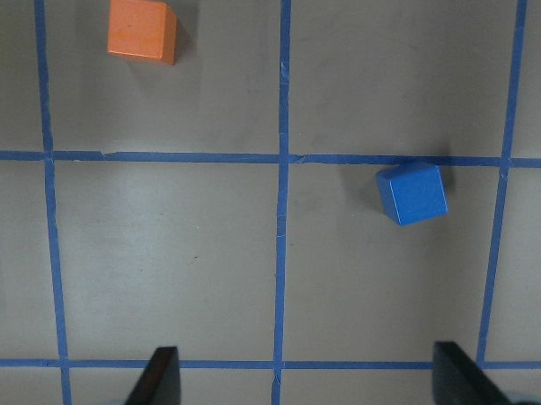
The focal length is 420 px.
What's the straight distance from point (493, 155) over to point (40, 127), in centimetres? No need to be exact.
approximately 48 cm
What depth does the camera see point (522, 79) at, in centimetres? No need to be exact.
approximately 43 cm
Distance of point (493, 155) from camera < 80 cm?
yes
